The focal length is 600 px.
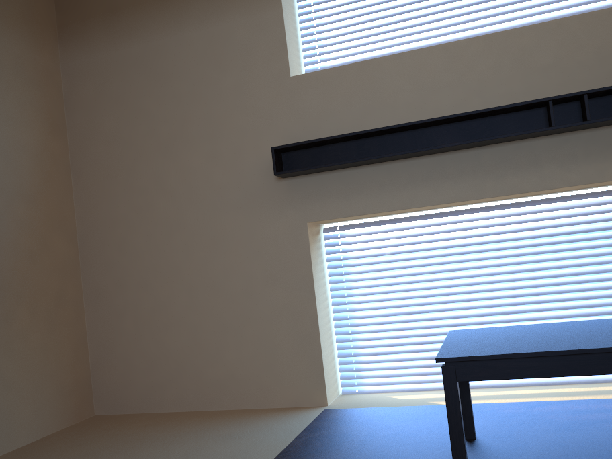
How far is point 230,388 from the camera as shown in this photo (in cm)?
472

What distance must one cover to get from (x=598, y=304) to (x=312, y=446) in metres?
2.31

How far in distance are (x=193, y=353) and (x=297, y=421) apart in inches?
45.2

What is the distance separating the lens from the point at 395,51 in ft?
15.6

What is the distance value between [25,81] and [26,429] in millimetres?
2721

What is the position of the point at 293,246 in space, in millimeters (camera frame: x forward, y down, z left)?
(4591, 135, 98)

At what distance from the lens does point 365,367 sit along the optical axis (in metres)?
4.76

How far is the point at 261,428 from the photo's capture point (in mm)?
4044

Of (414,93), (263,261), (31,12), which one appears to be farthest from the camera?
(31,12)

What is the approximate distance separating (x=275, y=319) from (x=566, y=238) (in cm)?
225

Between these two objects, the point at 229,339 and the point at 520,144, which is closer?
the point at 520,144

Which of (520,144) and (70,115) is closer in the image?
(520,144)

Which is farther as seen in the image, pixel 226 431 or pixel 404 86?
pixel 404 86

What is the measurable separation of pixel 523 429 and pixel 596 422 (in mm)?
410

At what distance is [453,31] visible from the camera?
4617 millimetres

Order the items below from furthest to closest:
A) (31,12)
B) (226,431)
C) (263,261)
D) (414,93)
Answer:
(31,12)
(263,261)
(414,93)
(226,431)

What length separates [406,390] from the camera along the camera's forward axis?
4.64 metres

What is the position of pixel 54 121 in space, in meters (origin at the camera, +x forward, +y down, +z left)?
(5.10, -0.92, 2.15)

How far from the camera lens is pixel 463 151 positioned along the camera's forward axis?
4228mm

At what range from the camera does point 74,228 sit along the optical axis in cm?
517

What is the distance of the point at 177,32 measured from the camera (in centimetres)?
494

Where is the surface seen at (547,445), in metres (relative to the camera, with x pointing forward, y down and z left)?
(3.07, 1.12, -1.25)

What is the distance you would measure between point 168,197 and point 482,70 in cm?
262
